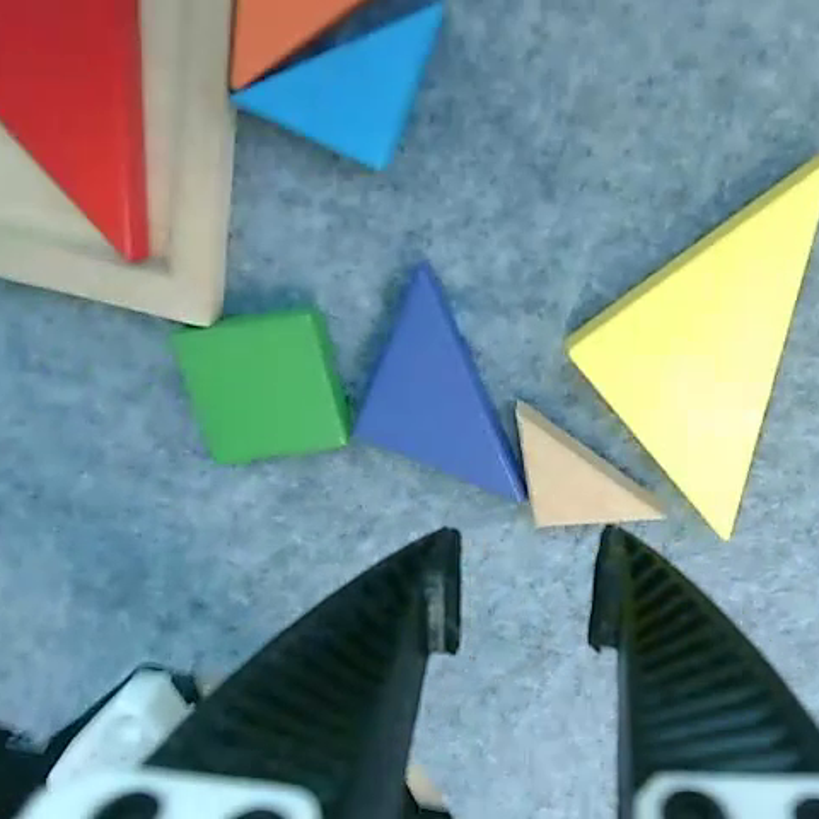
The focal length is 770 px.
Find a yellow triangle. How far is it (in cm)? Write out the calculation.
Location: (710, 359)
Edges: (615, 302), (782, 350)
Size in pixels = √((782 − 615)² + (350 − 302)²) = 174 px
Real size ≈ 4.0 cm
Distance from the camera = focal length × real size / size in pixels = 770 × 4.0 / 174 = 17.7 cm
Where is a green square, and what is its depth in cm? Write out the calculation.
Location: (261, 384)
Edges: (191, 405), (335, 369)
Size in pixels = √((335 − 191)² + (405 − 369)²) = 148 px
Real size ≈ 3.7 cm
Distance from the camera = focal length × real size / size in pixels = 770 × 3.7 / 148 = 19.2 cm
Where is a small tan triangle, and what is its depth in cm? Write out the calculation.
Location: (580, 483)
Edges: (544, 526), (595, 454)
Size in pixels = √((595 − 544)² + (526 − 454)²) = 88 px
Real size ≈ 2.4 cm
Distance from the camera = focal length × real size / size in pixels = 770 × 2.4 / 88 = 21.0 cm
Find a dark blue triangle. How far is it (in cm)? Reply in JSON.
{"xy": [430, 393], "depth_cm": 18.5}
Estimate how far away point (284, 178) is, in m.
0.174
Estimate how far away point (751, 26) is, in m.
0.155
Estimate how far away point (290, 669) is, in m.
0.090
